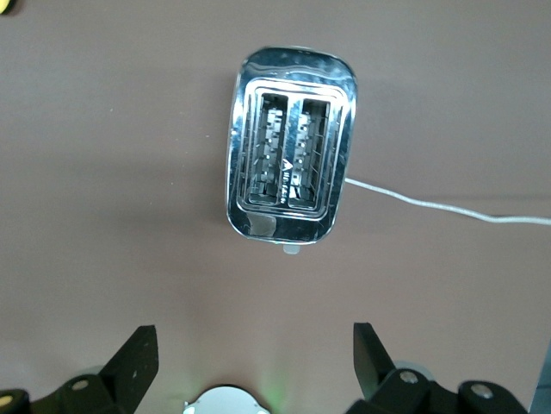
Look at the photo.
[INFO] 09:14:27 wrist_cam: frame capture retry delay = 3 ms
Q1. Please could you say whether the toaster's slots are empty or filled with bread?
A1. The toaster's slots are empty.

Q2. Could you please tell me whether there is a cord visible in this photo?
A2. Yes, there is.

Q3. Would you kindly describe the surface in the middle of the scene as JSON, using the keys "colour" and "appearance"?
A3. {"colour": "greyish beige", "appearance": "plain and smooth"}

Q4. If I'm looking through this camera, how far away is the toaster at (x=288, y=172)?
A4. 43.1 cm

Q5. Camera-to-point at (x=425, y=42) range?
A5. 55.5 cm

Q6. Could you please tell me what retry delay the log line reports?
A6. 3 ms

